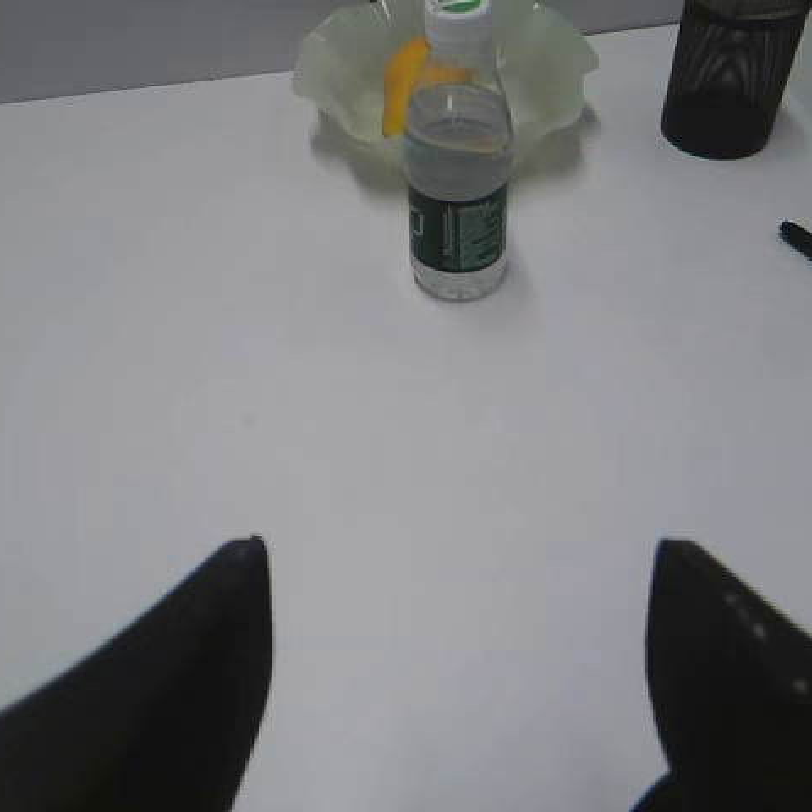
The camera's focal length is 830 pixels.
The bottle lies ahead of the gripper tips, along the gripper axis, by 34.0 centimeters.
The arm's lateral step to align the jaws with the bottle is 0.6 centimeters right.
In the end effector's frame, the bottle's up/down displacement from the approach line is 3.5 centimeters up.
